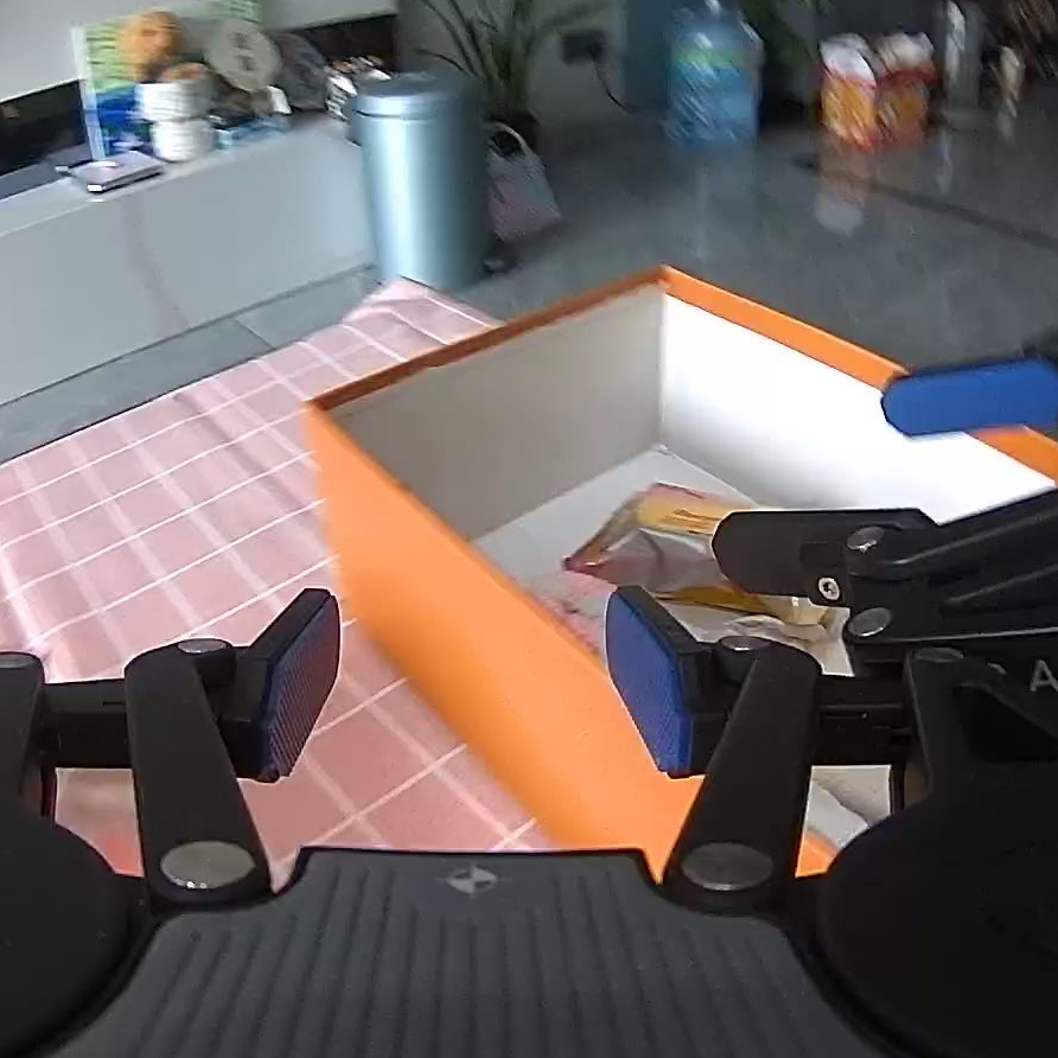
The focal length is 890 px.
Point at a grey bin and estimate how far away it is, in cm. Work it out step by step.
Pixel: (416, 121)
Edge pixels: (366, 186), (487, 176)
Size in the image = √((487 - 366)² + (186 - 176)²) = 121 px
Real size ≈ 22.7 cm
Depth = focal length · real size / size in the image = 890 · 22.7 / 121 = 167.0 cm
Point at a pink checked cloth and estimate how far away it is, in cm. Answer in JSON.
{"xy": [159, 523], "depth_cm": 45.9}
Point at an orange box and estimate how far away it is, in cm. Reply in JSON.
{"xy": [469, 464], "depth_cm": 41.2}
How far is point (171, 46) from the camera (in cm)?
151.9
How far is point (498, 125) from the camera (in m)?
1.831
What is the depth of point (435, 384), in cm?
37.9
